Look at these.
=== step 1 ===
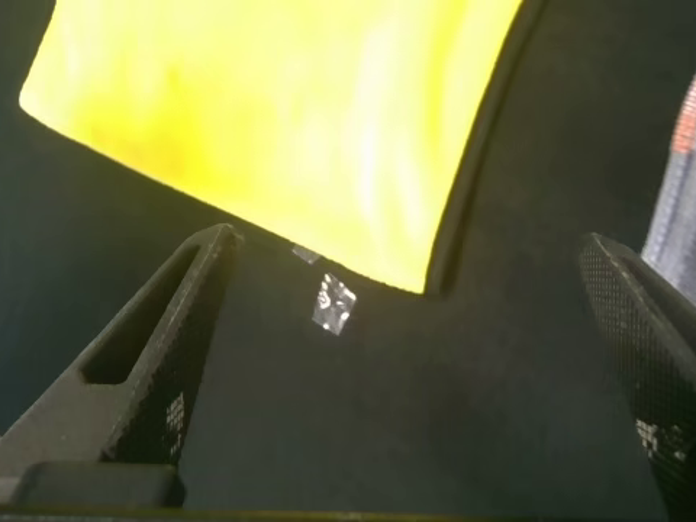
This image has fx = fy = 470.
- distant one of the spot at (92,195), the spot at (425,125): spot at (92,195)
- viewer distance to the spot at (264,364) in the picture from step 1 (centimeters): 26.2
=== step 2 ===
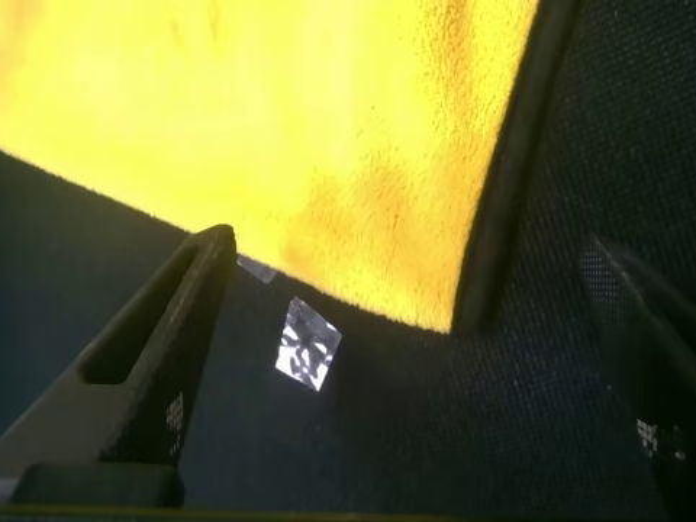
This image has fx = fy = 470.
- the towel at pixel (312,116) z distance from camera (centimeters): 14.0
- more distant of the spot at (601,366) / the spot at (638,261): spot at (601,366)
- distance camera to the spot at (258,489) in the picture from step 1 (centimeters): 26.2
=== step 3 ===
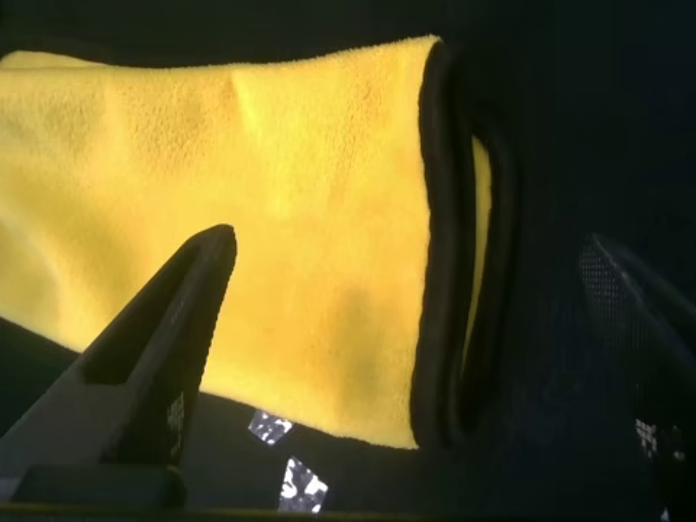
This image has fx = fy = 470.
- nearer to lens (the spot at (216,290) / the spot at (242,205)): spot at (216,290)
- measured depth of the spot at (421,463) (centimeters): 18.4
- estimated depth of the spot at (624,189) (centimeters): 15.9
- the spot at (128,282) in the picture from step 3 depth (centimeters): 21.1
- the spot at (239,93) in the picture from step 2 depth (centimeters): 14.7
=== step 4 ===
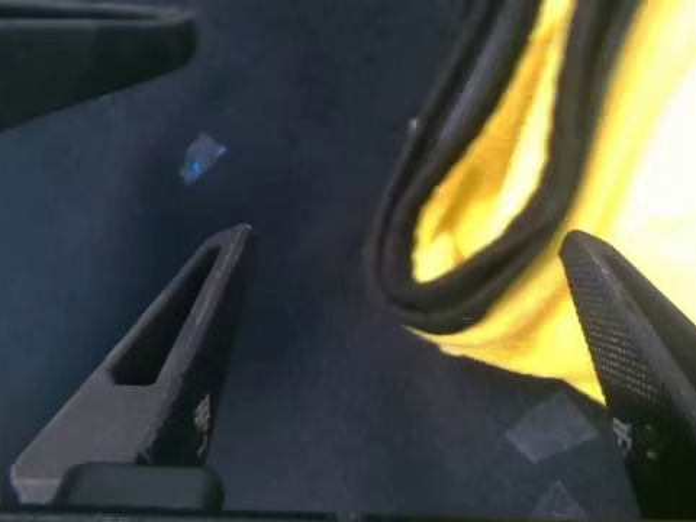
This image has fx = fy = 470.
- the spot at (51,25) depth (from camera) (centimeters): 9.7
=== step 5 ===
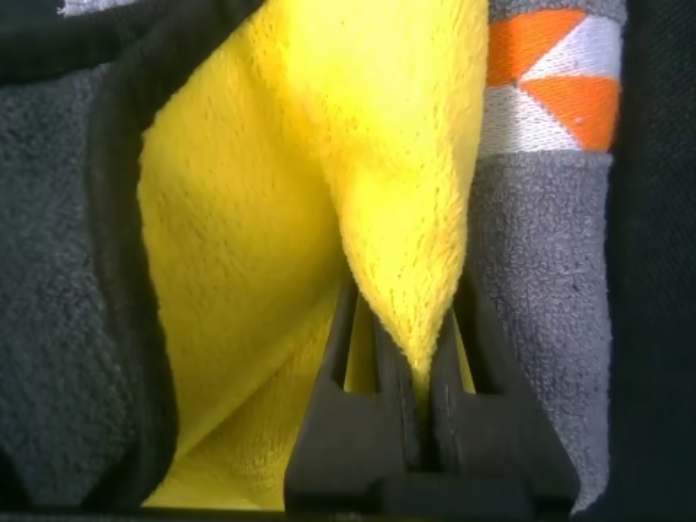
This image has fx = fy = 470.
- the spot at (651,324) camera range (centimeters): 14.0
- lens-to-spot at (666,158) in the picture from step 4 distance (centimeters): 16.1
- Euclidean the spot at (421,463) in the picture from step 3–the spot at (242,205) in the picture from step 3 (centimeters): 12.6
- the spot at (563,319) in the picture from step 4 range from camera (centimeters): 16.4
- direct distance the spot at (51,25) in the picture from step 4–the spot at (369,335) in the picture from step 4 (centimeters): 15.0
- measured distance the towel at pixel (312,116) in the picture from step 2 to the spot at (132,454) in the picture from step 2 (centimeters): 10.2
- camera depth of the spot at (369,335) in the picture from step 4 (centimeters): 20.3
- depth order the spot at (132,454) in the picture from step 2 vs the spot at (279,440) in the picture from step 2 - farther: spot at (279,440) in the picture from step 2
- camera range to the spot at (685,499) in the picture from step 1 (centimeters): 7.8
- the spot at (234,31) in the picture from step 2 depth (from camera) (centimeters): 14.5
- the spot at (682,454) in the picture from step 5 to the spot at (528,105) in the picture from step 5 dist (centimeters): 11.7
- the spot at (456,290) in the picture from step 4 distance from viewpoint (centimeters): 16.9
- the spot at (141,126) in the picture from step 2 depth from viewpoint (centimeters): 16.1
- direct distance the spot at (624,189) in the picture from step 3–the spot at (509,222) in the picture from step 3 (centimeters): 4.0
